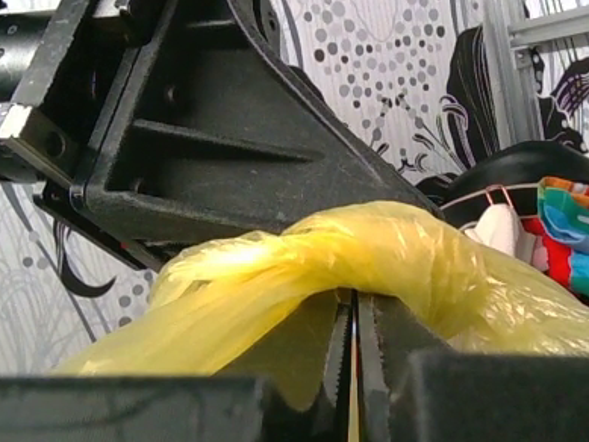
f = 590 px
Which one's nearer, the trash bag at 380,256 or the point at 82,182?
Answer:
Closer: the trash bag at 380,256
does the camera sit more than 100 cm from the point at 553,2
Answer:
no
